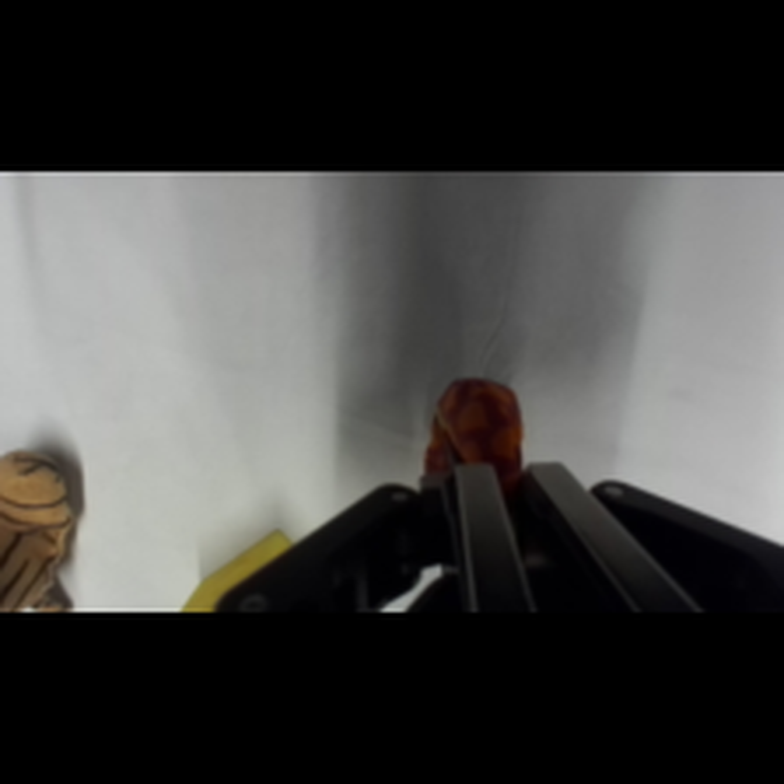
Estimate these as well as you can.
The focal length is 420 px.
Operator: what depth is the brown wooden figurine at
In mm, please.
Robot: About 198 mm.
